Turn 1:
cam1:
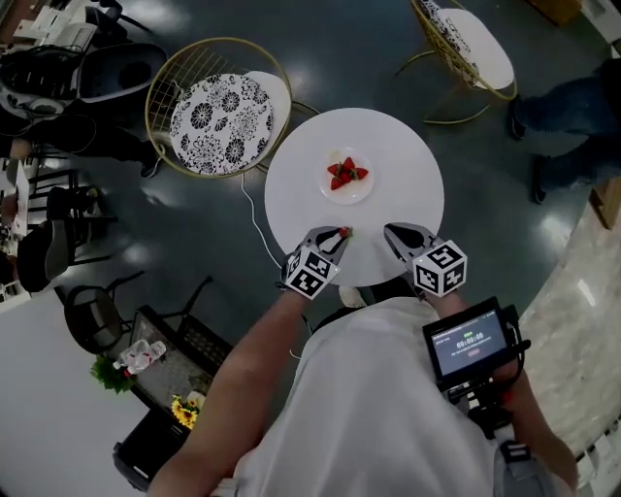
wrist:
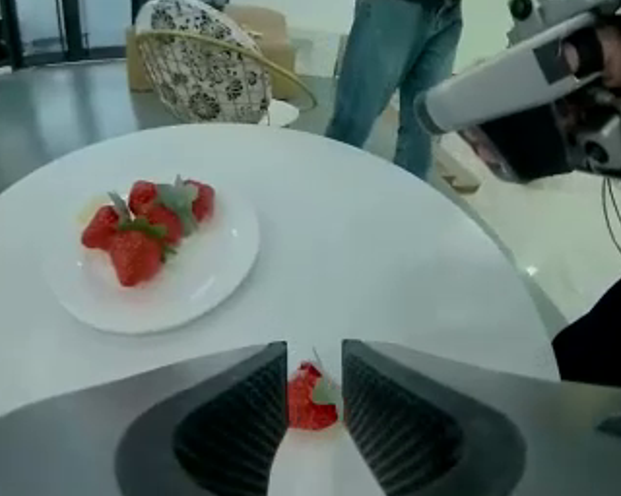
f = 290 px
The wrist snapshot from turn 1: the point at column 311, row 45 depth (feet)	9
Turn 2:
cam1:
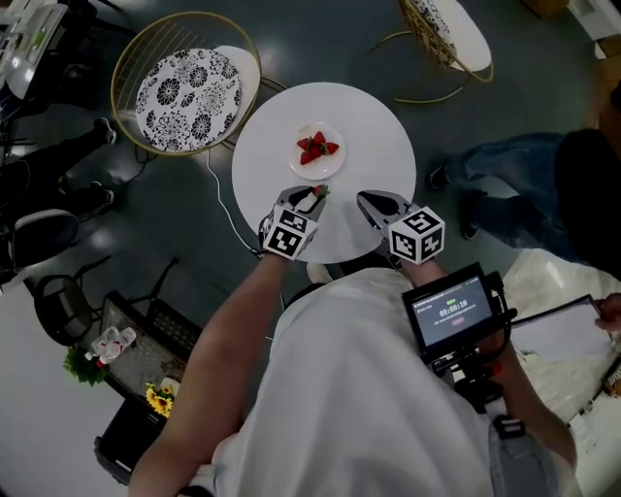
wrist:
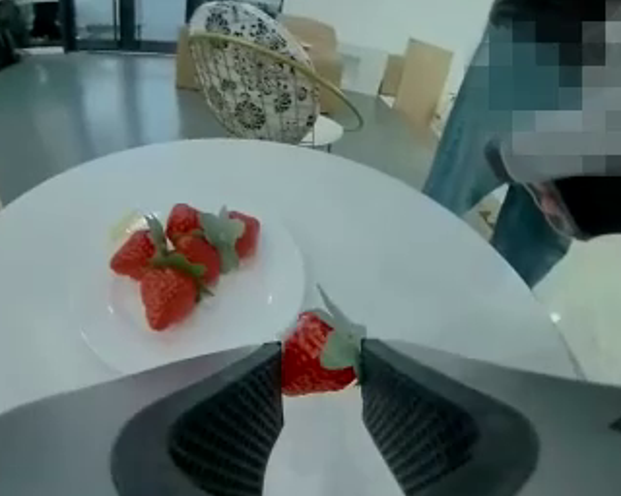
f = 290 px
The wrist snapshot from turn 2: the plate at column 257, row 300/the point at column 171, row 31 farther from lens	point at column 171, row 31
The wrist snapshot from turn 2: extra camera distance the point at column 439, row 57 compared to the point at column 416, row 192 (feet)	8
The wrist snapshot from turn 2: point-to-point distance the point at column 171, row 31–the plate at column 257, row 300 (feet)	12
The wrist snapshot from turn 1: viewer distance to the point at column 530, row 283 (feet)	5
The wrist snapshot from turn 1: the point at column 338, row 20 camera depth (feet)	9
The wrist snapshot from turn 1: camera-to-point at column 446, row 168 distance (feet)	7
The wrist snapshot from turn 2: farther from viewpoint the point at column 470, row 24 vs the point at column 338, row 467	point at column 470, row 24
